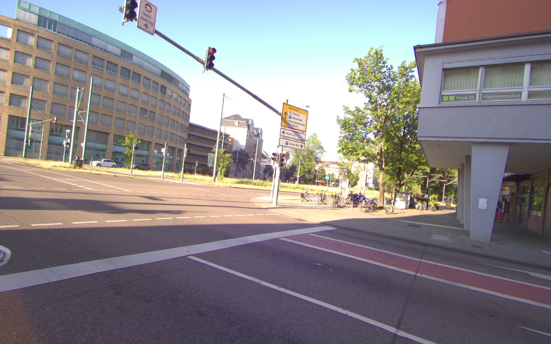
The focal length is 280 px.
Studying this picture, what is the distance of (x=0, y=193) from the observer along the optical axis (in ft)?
28.7

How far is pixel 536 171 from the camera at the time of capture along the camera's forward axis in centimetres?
1917

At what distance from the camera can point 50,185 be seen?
1220 cm

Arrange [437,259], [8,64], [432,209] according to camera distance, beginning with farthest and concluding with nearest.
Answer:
[8,64] → [432,209] → [437,259]

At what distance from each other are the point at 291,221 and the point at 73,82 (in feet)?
198

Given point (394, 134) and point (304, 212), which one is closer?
point (304, 212)

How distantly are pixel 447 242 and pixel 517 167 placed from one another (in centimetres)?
1216

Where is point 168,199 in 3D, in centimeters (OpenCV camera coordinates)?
(-502, 88, 1311)

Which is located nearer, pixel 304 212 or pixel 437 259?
pixel 437 259

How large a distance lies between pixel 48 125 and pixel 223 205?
55.2m

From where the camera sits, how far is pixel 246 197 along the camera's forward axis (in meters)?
20.7

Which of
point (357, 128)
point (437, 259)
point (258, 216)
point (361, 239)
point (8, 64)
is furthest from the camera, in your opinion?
point (8, 64)

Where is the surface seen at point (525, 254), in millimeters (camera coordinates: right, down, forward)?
(8689, 2514, 9917)

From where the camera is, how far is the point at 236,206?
47.7ft

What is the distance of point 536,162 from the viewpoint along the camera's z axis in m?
15.3

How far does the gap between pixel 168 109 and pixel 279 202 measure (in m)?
64.3

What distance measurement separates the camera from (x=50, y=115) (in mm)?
51442

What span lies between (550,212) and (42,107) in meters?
68.8

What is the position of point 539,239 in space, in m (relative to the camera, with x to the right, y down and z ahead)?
(13.51, 2.95, 14.55)

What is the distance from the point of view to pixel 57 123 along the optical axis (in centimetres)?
5232

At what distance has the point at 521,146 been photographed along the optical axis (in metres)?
12.0

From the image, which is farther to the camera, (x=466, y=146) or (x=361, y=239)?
(x=466, y=146)

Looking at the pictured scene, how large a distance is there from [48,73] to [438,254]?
65.7 meters
